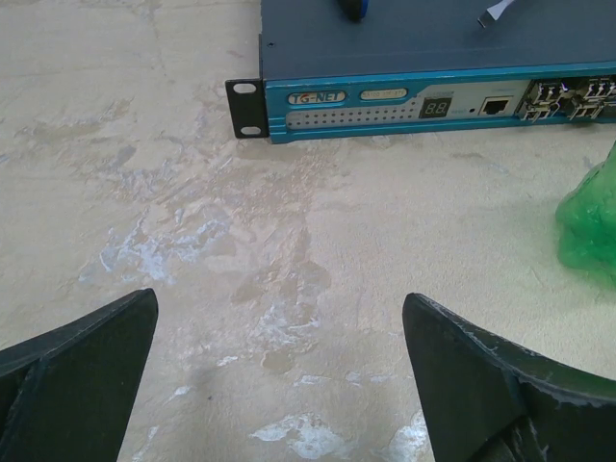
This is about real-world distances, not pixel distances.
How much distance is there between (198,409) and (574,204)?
19.7 centimetres

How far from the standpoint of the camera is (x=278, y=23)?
0.794 feet

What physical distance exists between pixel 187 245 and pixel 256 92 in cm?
9.0

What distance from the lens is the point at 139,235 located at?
0.718 ft

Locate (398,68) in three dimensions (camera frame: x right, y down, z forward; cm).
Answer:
(4.8, -8.6, 22.2)

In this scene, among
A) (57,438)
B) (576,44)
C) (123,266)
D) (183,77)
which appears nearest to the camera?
(57,438)

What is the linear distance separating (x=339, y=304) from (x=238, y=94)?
0.407ft

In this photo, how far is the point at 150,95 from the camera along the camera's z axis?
27.5 centimetres

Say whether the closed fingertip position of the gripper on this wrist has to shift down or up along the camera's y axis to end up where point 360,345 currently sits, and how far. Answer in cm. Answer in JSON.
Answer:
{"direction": "down", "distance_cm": 2.7}

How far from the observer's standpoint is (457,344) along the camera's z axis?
0.329 feet

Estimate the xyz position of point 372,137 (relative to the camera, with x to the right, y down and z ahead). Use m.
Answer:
(0.039, -0.057, 0.255)

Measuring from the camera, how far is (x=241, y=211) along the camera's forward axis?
227 mm

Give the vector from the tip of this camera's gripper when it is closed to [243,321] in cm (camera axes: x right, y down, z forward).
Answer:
(-2.0, 1.8, 4.7)

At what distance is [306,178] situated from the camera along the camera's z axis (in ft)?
0.782

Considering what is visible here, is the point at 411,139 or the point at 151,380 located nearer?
the point at 151,380

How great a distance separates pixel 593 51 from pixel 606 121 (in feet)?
0.159

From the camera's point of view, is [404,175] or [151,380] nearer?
[151,380]

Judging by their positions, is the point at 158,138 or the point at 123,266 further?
the point at 158,138

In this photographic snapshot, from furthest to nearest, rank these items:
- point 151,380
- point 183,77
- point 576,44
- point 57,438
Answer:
point 183,77 > point 576,44 > point 151,380 > point 57,438

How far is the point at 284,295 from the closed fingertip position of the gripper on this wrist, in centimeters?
5.4

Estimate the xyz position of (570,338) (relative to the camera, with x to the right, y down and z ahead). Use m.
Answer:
(0.120, 0.049, 0.190)

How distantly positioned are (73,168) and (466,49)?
236 mm

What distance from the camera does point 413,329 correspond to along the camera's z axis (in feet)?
0.447

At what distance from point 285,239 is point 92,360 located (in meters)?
0.127

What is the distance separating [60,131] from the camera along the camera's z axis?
258mm

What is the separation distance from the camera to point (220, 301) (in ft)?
0.654

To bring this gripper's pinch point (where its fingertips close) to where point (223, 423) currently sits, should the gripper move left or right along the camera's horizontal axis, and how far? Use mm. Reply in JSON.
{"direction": "left", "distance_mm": 25}
